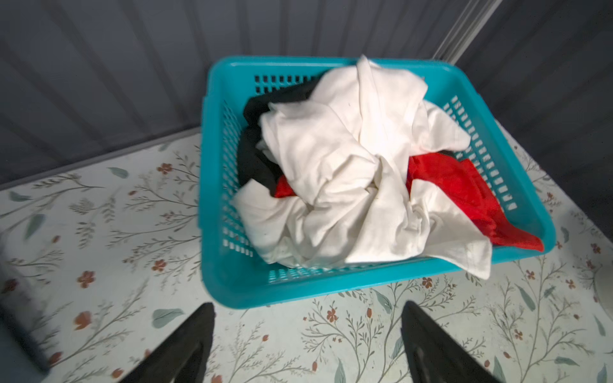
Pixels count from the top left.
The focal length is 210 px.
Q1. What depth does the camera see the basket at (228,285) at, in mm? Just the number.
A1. 169

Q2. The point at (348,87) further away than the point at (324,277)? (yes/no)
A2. yes

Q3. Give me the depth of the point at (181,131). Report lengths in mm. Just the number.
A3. 360

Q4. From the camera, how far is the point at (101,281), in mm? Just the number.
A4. 243

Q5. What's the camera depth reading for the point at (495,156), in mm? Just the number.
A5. 268

